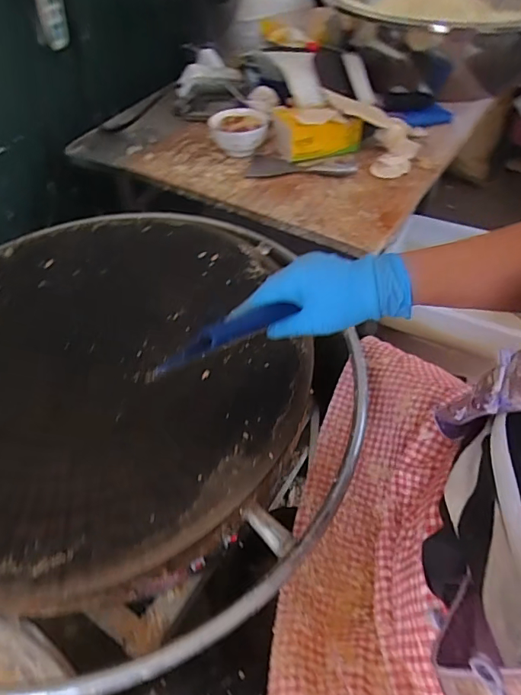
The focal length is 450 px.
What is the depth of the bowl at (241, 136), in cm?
97.4
